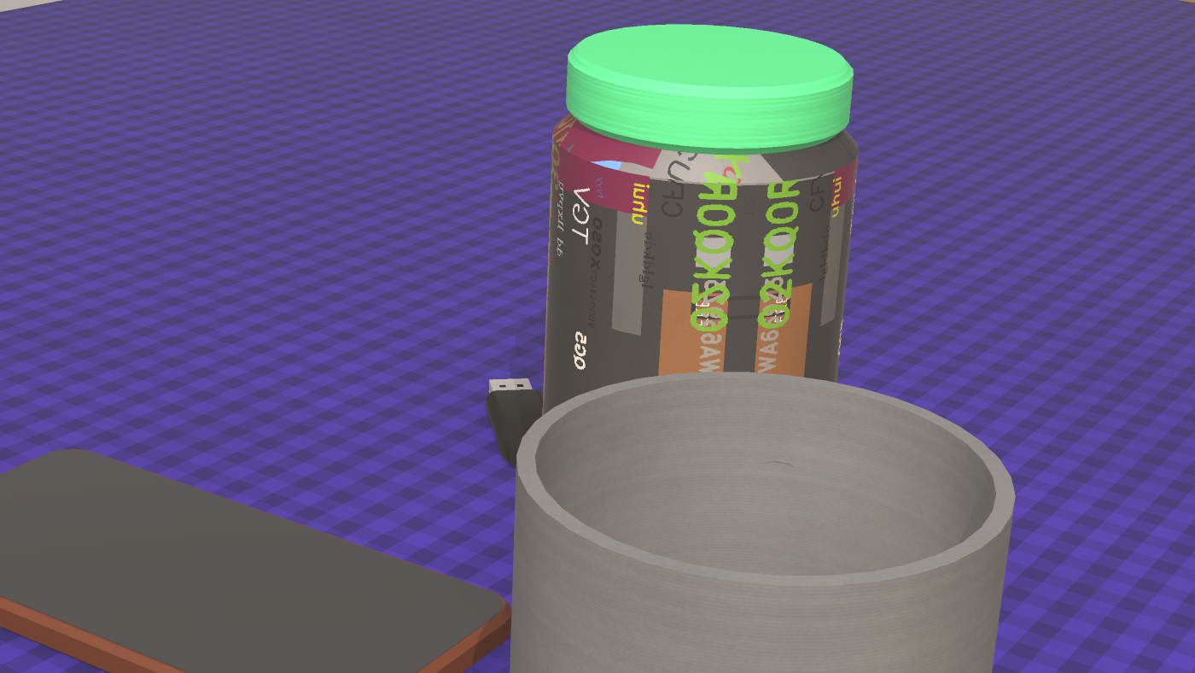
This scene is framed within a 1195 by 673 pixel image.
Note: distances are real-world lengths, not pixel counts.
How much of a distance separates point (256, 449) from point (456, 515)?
6.9cm

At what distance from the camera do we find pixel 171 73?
943 mm

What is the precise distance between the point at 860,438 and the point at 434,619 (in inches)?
5.51

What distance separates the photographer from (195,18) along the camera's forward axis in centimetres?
105.7

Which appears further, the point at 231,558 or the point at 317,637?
the point at 231,558

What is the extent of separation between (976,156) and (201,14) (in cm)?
44.2

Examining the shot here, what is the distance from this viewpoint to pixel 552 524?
0.30 metres

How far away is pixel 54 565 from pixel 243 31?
611 mm

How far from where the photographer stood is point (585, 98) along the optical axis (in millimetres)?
434

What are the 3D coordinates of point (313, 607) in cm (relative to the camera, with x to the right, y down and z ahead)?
(-6.6, 6.3, 45.2)

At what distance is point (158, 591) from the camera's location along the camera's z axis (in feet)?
1.50

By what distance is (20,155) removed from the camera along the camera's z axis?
31.70 inches

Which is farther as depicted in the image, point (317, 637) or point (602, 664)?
point (317, 637)

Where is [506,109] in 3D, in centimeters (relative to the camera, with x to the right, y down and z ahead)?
(-4.2, -10.5, 90.7)

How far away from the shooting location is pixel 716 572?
0.28 m

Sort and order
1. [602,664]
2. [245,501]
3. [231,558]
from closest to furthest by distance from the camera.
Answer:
1. [602,664]
2. [231,558]
3. [245,501]

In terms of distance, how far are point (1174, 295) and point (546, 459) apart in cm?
43.8

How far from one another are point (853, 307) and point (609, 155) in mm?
266

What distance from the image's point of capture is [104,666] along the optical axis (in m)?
0.43

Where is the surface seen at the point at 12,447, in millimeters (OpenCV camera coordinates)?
(-163, 31, 545)

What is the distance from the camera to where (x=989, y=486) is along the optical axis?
318 millimetres

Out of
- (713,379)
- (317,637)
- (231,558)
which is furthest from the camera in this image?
(231,558)
